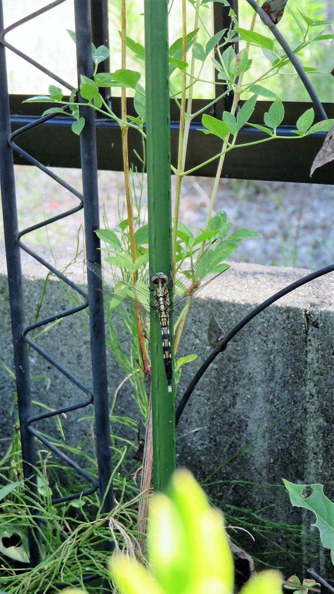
**Question:** Ignore everything else; how wide is the black metal rod near (241,326)? Report lengths in mm. Tell me briefly.
**Answer:** Probably around 3 mm.

**Question:** How long is the green leaf near (256,38) physically? Report lengths in mm. Tell me briefly.
**Answer:** Maybe 17 mm.

**Question:** If I'm looking through this camera, how far away is the green leaf near (256,38)? Report lengths in mm. Tell me briefly.
**Answer:** Approximately 378 mm.

